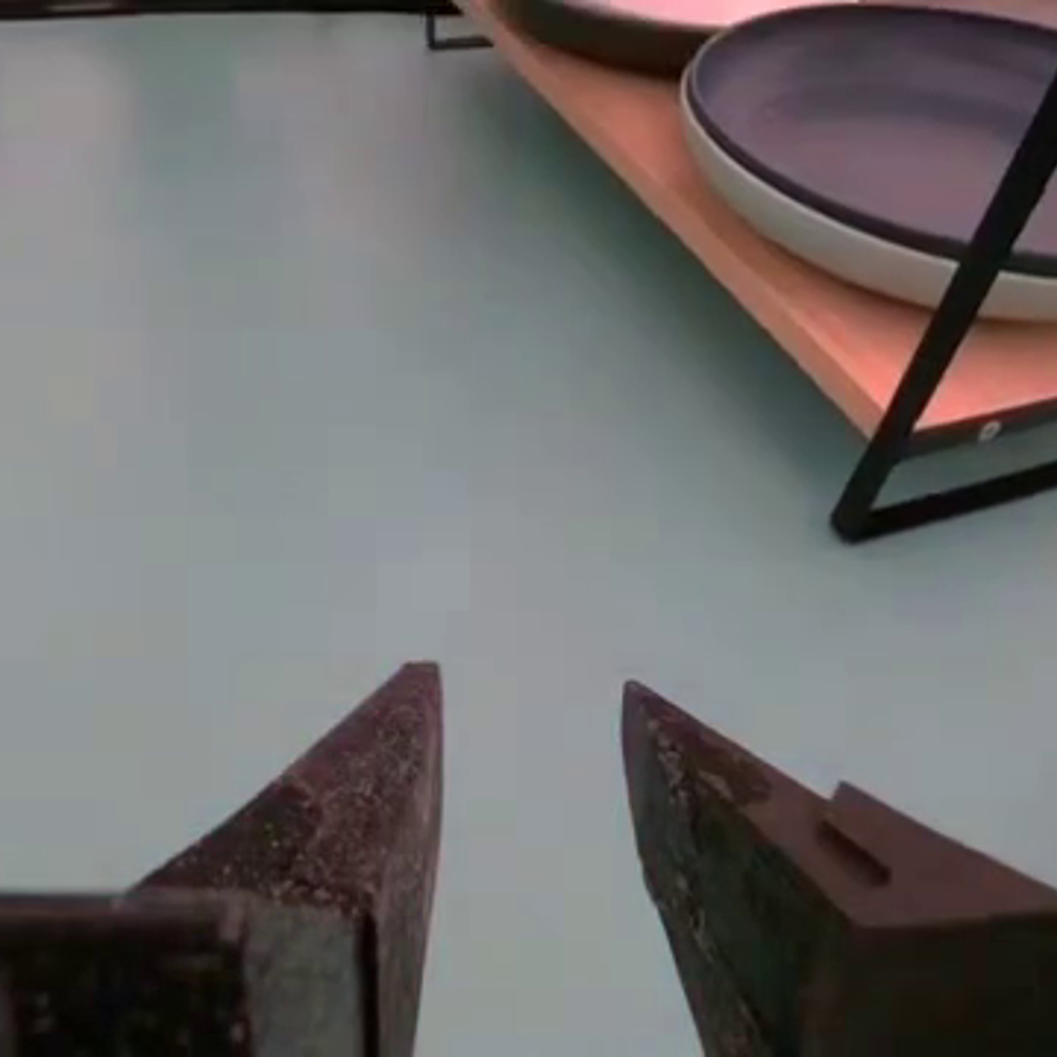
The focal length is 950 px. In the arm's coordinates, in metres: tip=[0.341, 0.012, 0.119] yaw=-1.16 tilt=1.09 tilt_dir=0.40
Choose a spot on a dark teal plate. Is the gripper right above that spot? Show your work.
Dark teal plate: at (982, 148)
Spot straight below the gripper: (469, 1018)
Offset right in the picture ≈ 0.203 m
Offset up in the picture ≈ 0.295 m
Picture right, in the arm's axes = (cos(yaw), sin(yaw)) = (cos(-1.16), sin(-1.16)) = (0.399, -0.917)
Picture up, in the arm's axes = (-sin(yaw), cos(yaw)) = (0.917, 0.399)
Move = offset right * picture right + offset up * picture up = 0.203 * (0.399, -0.917) + 0.295 * (0.917, 0.399) = (0.352, -0.068) m
Goal = tip + move = (0.341, 0.012) + (0.352, -0.068) = (0.693, -0.056) m
Distance to move = sqrt(0.352^2 + (-0.068)^2) = 0.359 m
Lined up (within 0.02 m)? 0.359 >= 0.02, so no
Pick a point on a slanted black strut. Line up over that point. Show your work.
Slanted black strut: at (996, 251)
Spot straight below the gripper: (469, 1018)
Offset right in the picture ≈ 0.132 m
Offset up in the picture ≈ 0.152 m
Picture right, in the arm's axes = (cos(yaw), sin(yaw)) = (cos(-1.16), sin(-1.16)) = (0.399, -0.917)
Picture up, in the arm's axes = (-sin(yaw), cos(yaw)) = (0.917, 0.399)
Move = offset right * picture right + offset up * picture up = 0.132 * (0.399, -0.917) + 0.152 * (0.917, 0.399) = (0.192, -0.060) m
Goal = tip + move = (0.341, 0.012) + (0.192, -0.060) = (0.533, -0.048) m
Distance to move = sqrt(0.192^2 + (-0.060)^2) = 0.201 m
Lined up already (within 0.02 m)? 0.201 >= 0.02, so no
